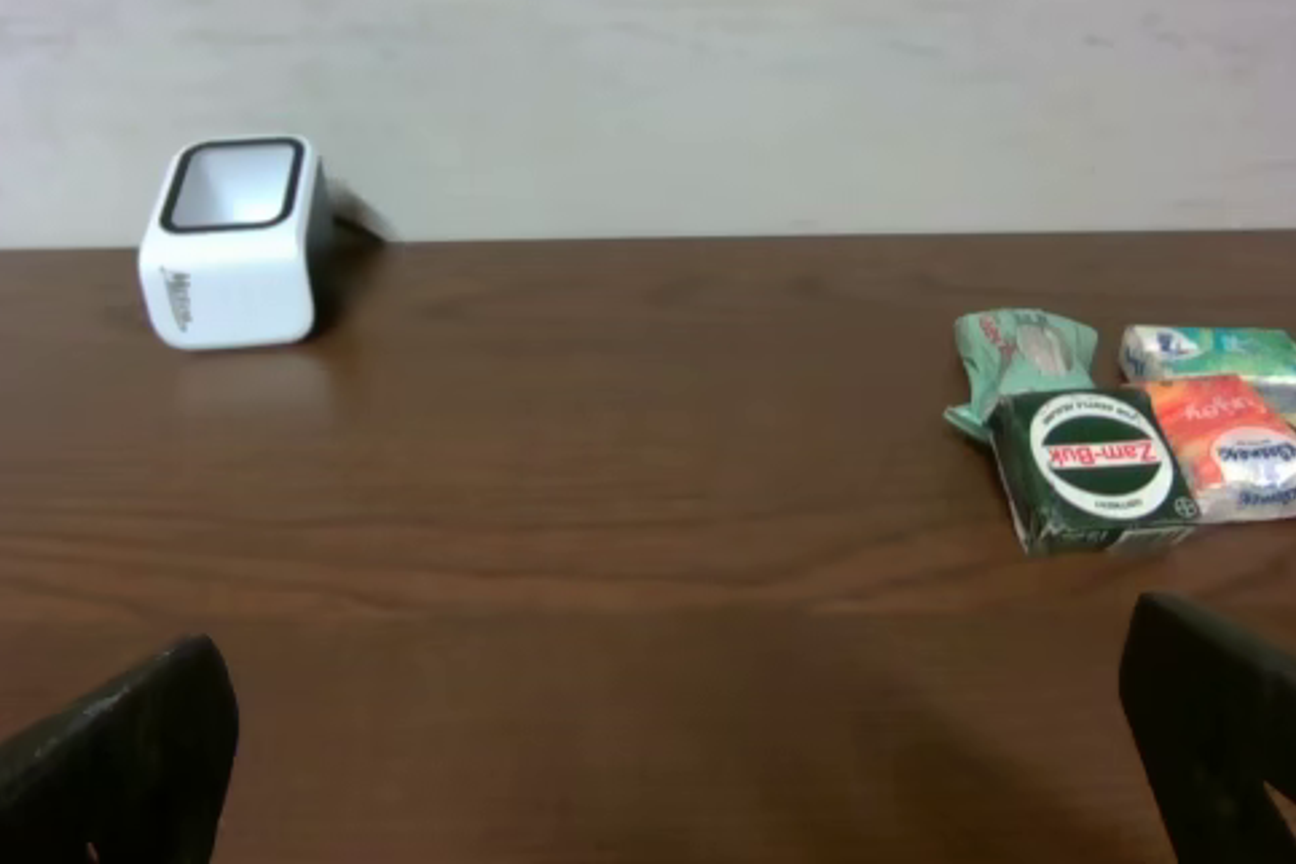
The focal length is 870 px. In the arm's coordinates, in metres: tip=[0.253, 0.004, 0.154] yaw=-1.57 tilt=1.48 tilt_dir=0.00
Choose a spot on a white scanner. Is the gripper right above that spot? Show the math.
White scanner: at (229, 240)
Spot straight below the gripper: below the picture
Gap right in the picture ≈ -0.230 m
Gap up in the picture ≈ 0.369 m
Picture right, in the arm's axes = (cos(yaw), sin(yaw)) = (cos(-1.57), sin(-1.57)) = (0.001, -1.000)
Picture up, in the arm's axes = (-sin(yaw), cos(yaw)) = (1.000, 0.001)
Move = gap right × picture right + gap up × picture up = -0.230 × (0.001, -1.000) + 0.369 × (1.000, 0.001) = (0.369, 0.230) m
New position = tip + move = (0.253, 0.004) + (0.369, 0.230) = (0.622, 0.234) m
Length of the move = √(0.369² + 0.230²) = 0.435 m
Lined up (within 0.02 m)? 0.435 ≥ 0.02, so no
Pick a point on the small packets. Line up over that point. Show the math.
Small packets: at (1147, 436)
Spot straight below the gripper: below the picture
Gap right in the picture ≈ 0.195 m
Gap up in the picture ≈ 0.228 m
Picture right, in the arm's axes = (cos(yaw), sin(yaw)) = (cos(-1.57), sin(-1.57)) = (0.001, -1.000)
Picture up, in the arm's axes = (-sin(yaw), cos(yaw)) = (1.000, 0.001)
Move = gap right × picture right + gap up × picture up = 0.195 × (0.001, -1.000) + 0.228 × (1.000, 0.001) = (0.228, -0.195) m
New position = tip + move = (0.253, 0.004) + (0.228, -0.195) = (0.481, -0.191) m
Length of the move = √(0.228² + (-0.195)²) = 0.300 m
Already lined up (within 0.02 m)? 0.300 ≥ 0.02, so no
